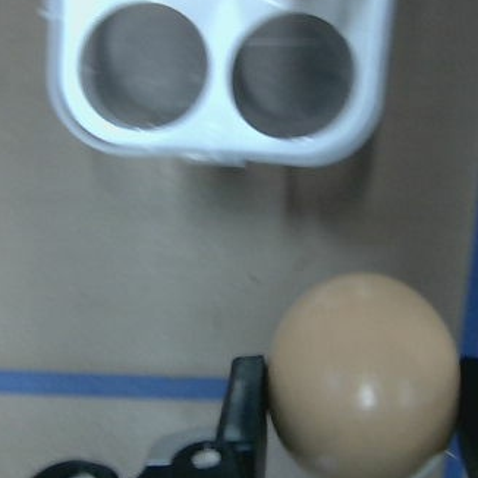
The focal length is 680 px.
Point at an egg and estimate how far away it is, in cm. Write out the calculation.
Position in the image: (365, 374)
Endpoints: (269, 382), (459, 382)
Apparent size = 459 − 269 = 190 px
True size ≈ 4.0 cm
Distance = focal length × true size ÷ apparent size = 680 × 4.0 ÷ 190 = 14.3 cm
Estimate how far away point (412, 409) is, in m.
0.131
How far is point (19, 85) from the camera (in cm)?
23.8
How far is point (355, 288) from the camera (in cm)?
14.9
